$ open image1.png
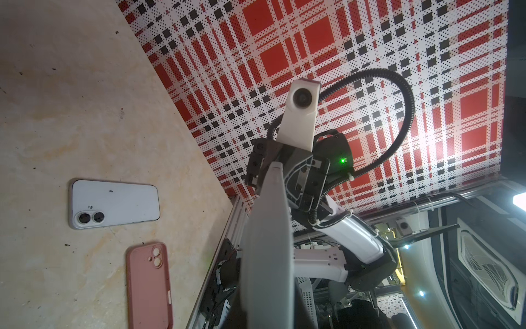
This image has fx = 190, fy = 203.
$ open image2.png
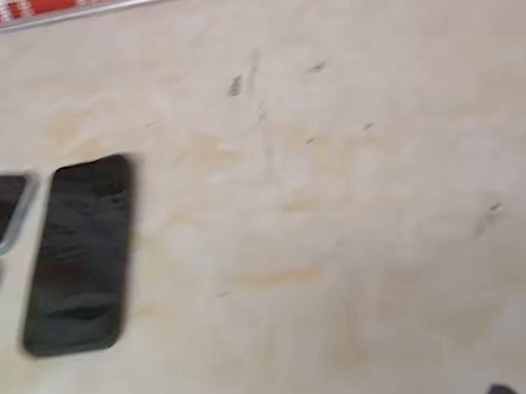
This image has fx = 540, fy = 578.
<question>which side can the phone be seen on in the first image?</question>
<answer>Left.</answer>
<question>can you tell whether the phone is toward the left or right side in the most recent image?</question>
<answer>Left.</answer>
